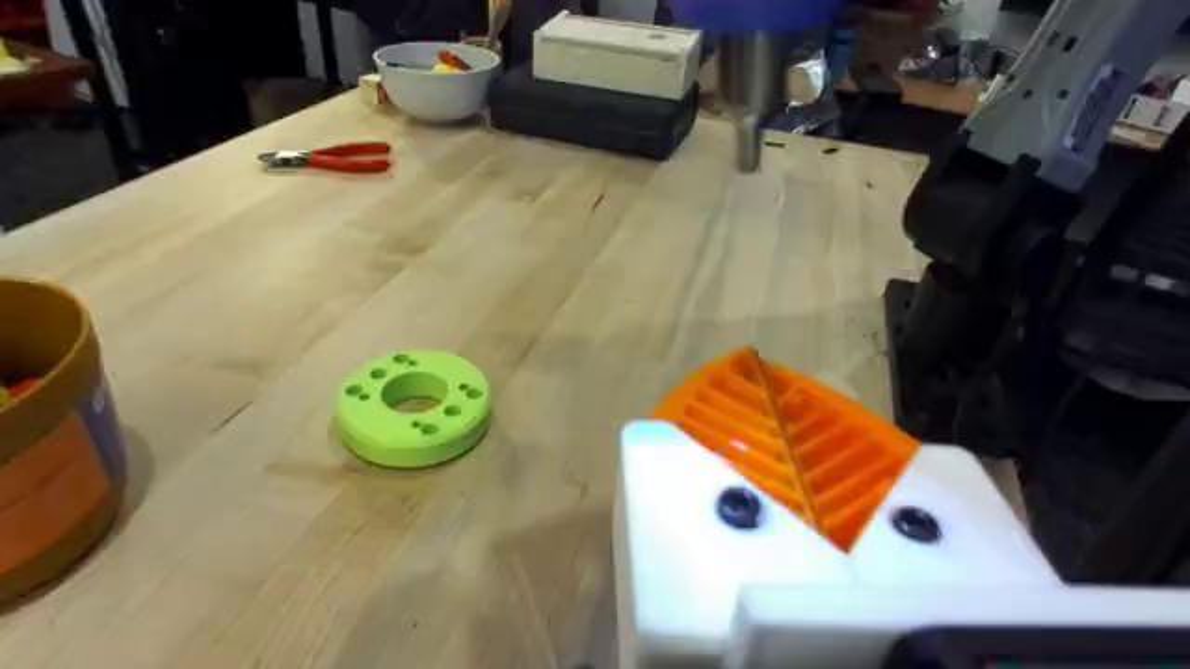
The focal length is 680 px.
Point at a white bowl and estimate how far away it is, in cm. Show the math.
Pixel: (432, 77)
Opposite edges: (382, 81), (489, 81)
Apparent span = 489 − 382 = 107 px
Actual span ≈ 12.7 cm
Depth = focal length × actual span / apparent span = 680 × 12.7 / 107 = 80.7 cm
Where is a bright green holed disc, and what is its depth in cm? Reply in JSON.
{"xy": [413, 404], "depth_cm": 41.3}
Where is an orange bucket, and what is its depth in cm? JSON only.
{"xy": [47, 446], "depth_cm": 27.4}
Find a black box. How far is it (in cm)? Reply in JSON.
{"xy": [595, 116], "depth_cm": 78.6}
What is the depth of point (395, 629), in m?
0.299
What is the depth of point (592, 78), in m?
0.808
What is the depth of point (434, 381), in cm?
41.2
